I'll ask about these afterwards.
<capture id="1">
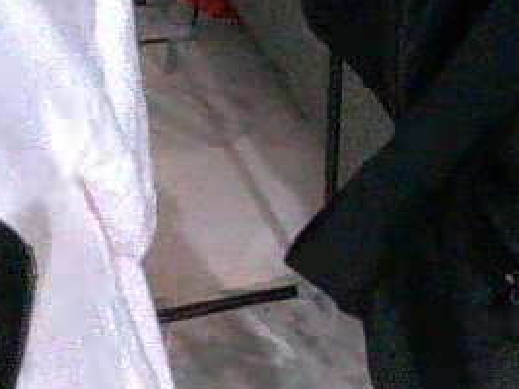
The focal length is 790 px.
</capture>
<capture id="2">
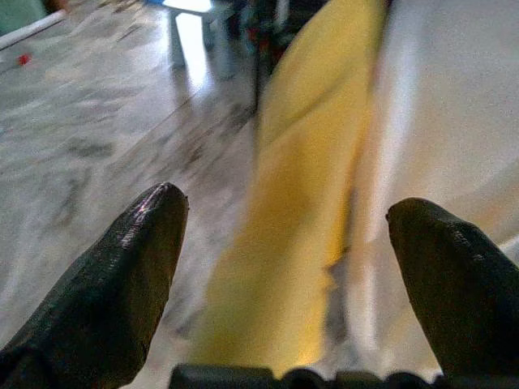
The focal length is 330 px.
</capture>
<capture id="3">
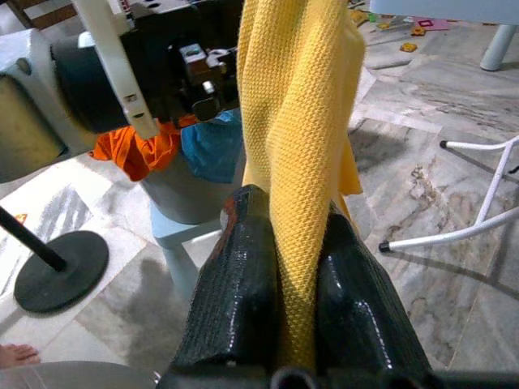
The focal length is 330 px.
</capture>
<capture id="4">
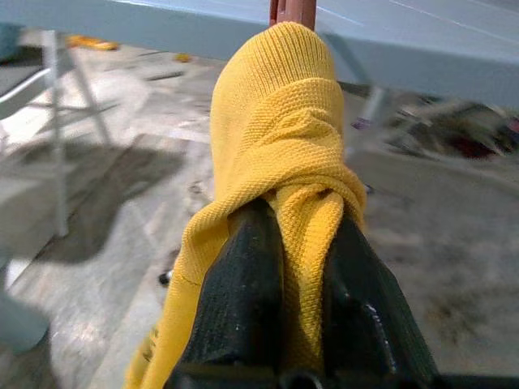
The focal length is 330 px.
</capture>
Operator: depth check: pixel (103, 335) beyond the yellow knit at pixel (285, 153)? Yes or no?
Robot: yes
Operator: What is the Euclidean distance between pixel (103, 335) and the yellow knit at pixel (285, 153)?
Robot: around 88 cm
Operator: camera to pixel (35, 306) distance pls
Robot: around 81 cm
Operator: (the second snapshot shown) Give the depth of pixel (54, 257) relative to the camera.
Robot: around 91 cm
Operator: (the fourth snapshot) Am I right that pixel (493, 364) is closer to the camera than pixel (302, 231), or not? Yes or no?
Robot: no
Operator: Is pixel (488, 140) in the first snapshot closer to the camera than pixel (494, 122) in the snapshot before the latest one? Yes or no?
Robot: yes
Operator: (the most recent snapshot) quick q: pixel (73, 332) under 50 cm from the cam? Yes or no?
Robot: no
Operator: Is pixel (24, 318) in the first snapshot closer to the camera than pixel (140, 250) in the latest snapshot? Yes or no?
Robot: yes
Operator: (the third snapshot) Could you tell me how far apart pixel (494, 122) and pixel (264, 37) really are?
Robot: around 151 cm
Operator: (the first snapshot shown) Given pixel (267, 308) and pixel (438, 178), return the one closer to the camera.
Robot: pixel (438, 178)
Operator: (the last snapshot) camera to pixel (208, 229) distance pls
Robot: around 8 cm
